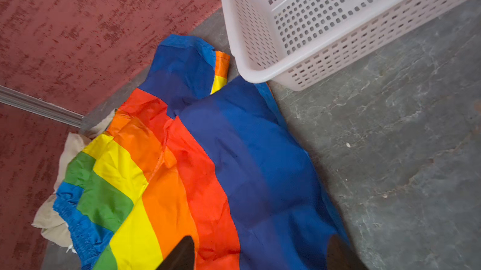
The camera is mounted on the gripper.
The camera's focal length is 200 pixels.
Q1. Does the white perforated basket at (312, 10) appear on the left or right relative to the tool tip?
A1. right

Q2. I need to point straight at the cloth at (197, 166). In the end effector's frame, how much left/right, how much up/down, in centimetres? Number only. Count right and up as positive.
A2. [-10.1, -12.5]

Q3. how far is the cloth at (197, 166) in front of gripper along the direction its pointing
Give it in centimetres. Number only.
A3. 23.2

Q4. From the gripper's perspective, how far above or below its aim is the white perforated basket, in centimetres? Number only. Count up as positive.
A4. 10.3

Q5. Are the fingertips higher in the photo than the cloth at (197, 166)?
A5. no

